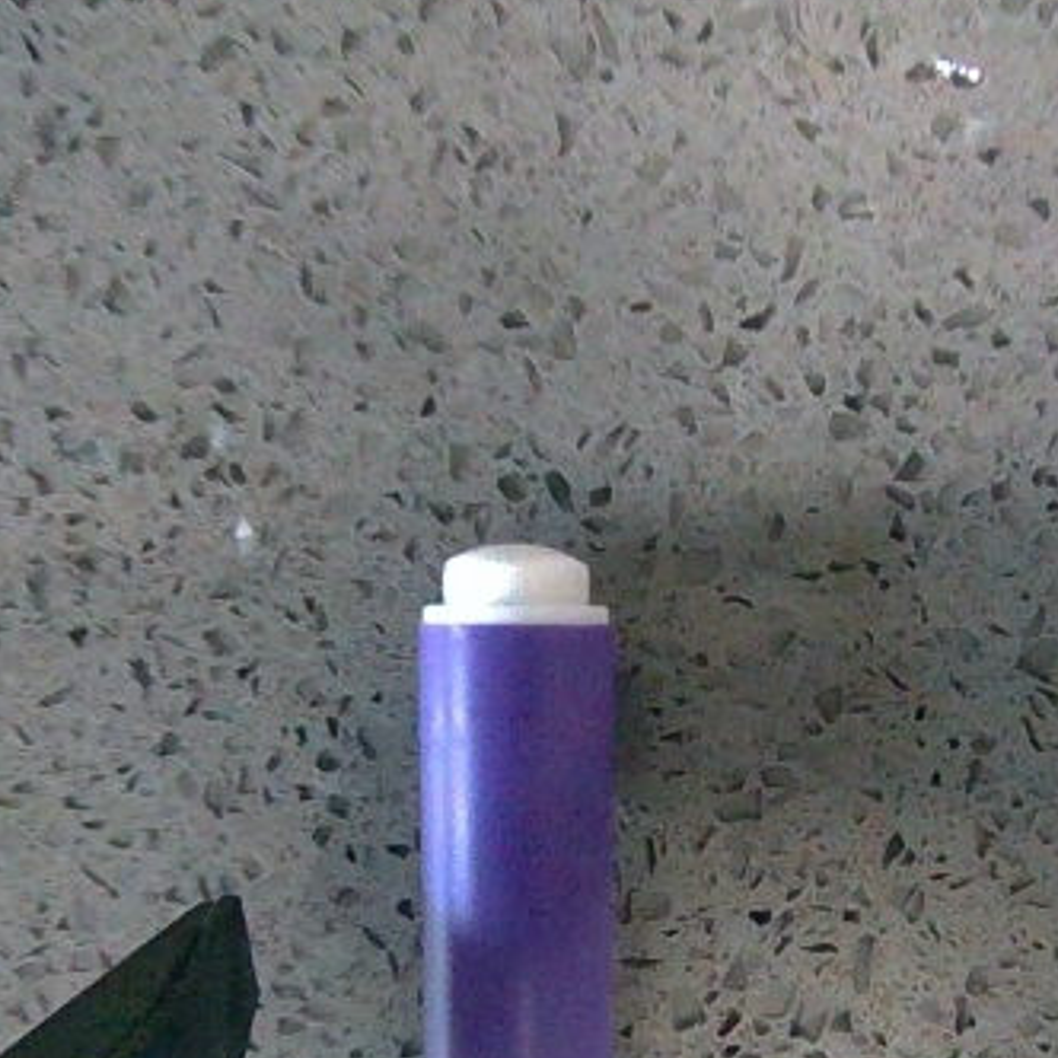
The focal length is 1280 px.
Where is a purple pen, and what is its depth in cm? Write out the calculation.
Location: (514, 642)
Opposite edges: (425, 987), (610, 987)
Size in the image = 610 - 425 = 185 px
True size ~ 1.5 cm
Depth = focal length * true size / size in the image = 1280 * 1.5 / 185 = 10.4 cm
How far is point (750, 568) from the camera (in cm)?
10.6
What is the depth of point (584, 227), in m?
0.11
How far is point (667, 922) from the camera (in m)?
0.11
